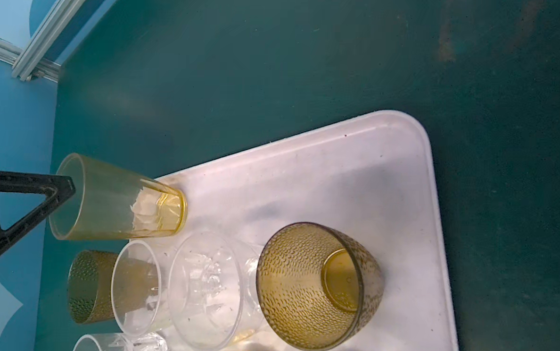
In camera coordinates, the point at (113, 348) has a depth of 31.4 cm.
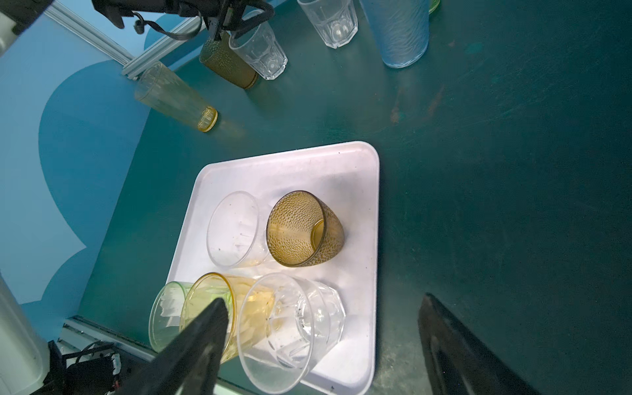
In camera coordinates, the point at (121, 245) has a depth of 56.3 cm.
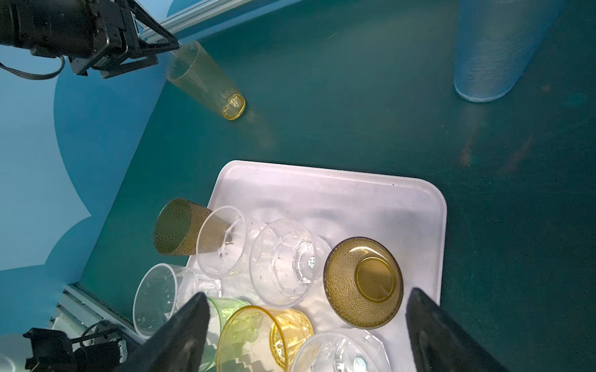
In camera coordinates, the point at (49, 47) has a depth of 24.4 cm.
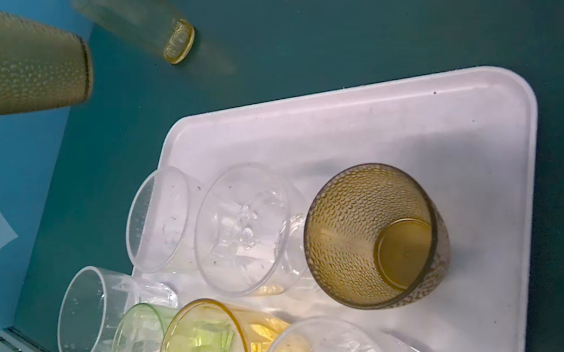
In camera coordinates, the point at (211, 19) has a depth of 49.6 cm.
